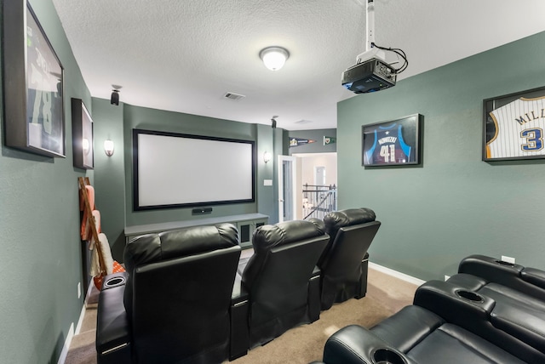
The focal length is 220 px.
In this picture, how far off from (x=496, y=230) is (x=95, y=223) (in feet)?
14.7

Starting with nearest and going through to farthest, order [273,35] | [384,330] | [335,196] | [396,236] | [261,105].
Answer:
[384,330] < [273,35] < [396,236] < [261,105] < [335,196]

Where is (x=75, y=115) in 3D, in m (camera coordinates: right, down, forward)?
(-1.92, -0.65, 2.17)

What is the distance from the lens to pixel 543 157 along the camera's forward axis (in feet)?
6.74

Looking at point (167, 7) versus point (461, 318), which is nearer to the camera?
point (461, 318)

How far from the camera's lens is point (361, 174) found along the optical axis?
3654mm

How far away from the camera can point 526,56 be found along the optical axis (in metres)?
2.14

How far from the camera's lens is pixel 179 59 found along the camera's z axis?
2451 millimetres

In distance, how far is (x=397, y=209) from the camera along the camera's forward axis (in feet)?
10.5

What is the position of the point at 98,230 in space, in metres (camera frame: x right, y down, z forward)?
(-2.16, 0.61, 2.76)

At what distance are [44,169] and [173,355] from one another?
1457 millimetres

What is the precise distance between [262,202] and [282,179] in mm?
927

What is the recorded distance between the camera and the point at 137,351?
130 centimetres

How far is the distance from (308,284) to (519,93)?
2753mm

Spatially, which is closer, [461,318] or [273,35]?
[461,318]

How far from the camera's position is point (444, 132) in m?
2.72

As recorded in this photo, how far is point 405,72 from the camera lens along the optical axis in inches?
113

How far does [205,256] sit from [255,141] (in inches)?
171

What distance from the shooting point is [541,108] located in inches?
80.9

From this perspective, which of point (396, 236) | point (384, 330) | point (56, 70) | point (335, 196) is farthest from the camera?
point (335, 196)

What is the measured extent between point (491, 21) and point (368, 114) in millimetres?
1678

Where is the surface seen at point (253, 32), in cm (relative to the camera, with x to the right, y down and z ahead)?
(-17, -135, 201)
